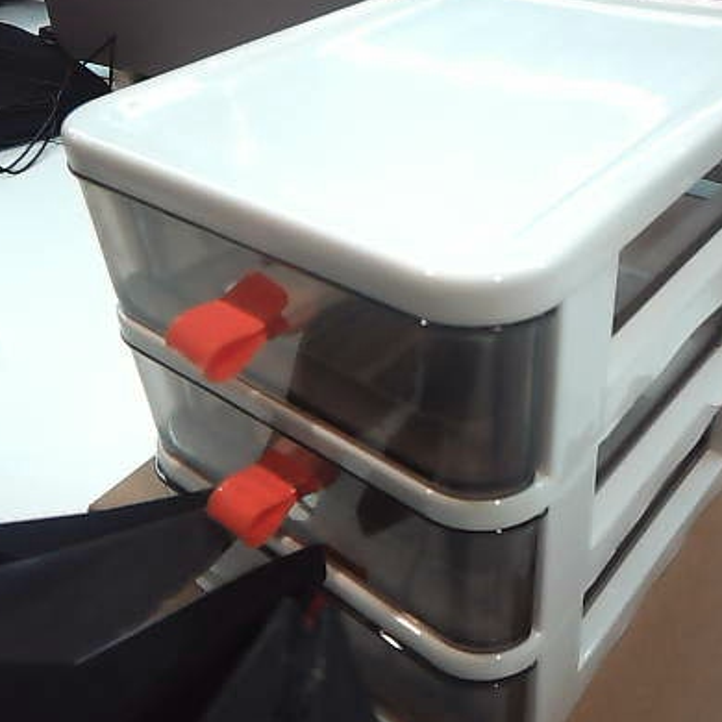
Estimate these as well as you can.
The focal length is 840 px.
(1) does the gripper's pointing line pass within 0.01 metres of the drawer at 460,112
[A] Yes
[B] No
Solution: B
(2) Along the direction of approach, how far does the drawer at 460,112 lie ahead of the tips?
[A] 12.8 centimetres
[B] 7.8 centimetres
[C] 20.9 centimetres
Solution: A
